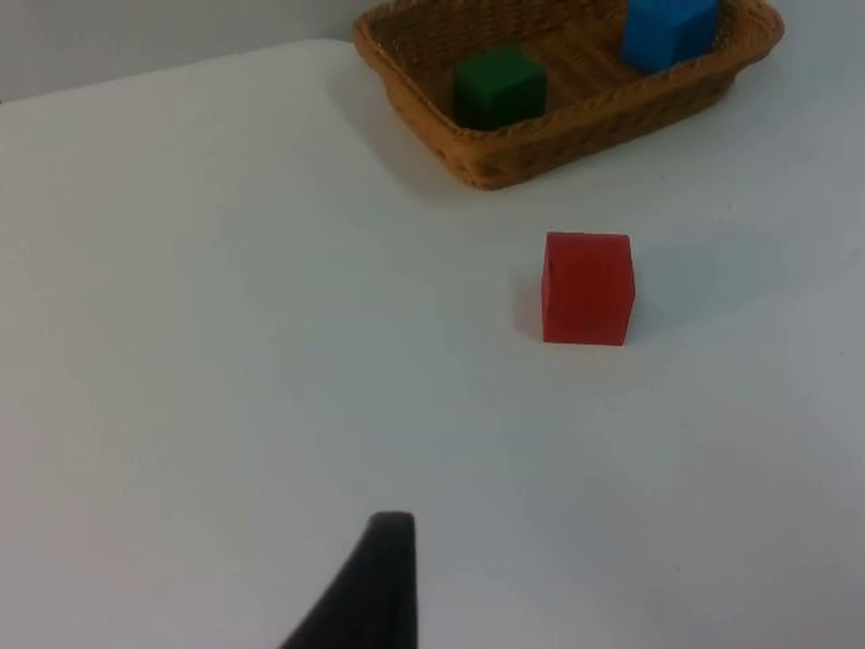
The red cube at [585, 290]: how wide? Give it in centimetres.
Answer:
My estimate is 5.2 centimetres.
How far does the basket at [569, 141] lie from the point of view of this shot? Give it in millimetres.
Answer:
Close to 590 millimetres.
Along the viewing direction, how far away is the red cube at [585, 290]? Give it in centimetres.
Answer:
Depth: 47.3 centimetres.
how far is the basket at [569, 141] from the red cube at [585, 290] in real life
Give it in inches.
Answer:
6.4 inches
